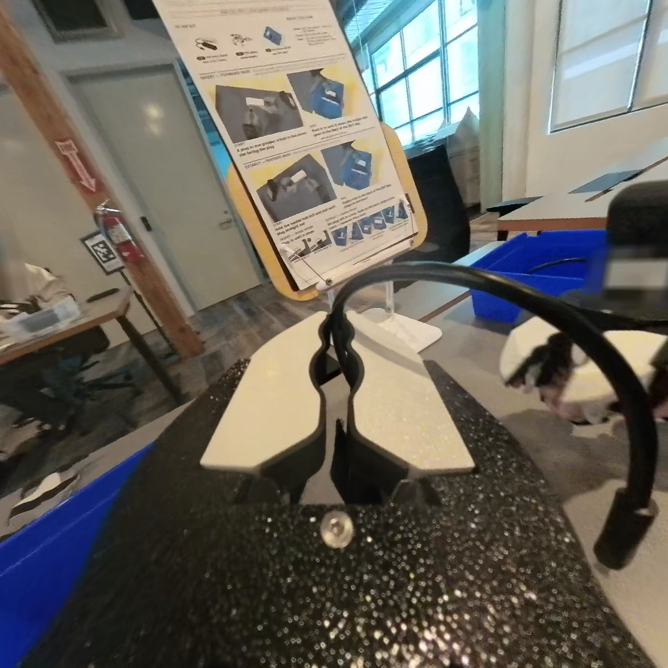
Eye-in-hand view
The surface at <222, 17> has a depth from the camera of 0.40 m.
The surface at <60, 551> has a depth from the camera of 0.28 m.
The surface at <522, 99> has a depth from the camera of 3.30 m.
